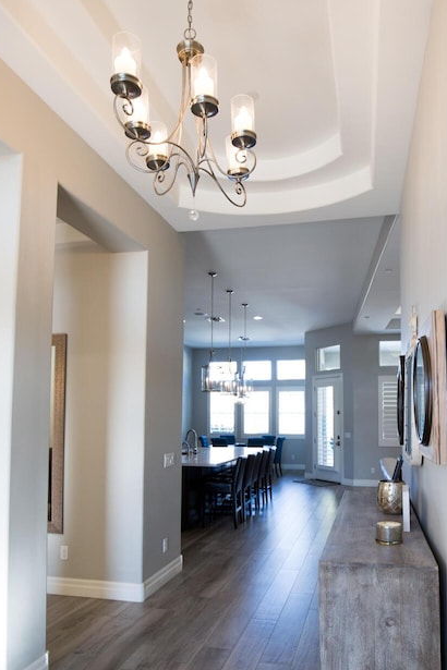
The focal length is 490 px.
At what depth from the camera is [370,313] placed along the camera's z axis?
26.1ft

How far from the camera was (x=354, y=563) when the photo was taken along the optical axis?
1720 mm

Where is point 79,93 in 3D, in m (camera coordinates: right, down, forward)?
(-0.77, -1.29, 2.96)

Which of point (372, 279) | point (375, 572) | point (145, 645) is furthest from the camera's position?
point (372, 279)

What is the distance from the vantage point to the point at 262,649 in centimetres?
282

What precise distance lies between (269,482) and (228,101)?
7.12 metres

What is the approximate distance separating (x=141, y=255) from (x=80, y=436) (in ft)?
5.12

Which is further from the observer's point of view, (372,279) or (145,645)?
(372,279)

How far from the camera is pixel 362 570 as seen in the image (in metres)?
1.71

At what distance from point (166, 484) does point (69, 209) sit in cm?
231

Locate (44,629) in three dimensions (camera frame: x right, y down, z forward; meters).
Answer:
(-0.98, 1.62, 2.59)

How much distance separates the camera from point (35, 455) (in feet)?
8.78

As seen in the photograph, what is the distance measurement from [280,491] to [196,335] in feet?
14.2

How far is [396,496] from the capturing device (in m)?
2.44

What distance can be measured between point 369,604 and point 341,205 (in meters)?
3.11

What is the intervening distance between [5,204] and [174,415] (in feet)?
7.65

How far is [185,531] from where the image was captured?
6176 mm

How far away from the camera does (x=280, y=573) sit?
4.33m

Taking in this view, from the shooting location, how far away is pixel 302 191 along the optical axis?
13.6 ft

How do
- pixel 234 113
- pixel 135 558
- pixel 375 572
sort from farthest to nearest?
pixel 135 558 → pixel 234 113 → pixel 375 572

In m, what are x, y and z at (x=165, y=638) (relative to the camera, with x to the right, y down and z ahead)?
(-0.38, 1.99, 3.01)

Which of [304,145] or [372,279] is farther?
[372,279]

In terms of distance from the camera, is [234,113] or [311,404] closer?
[234,113]
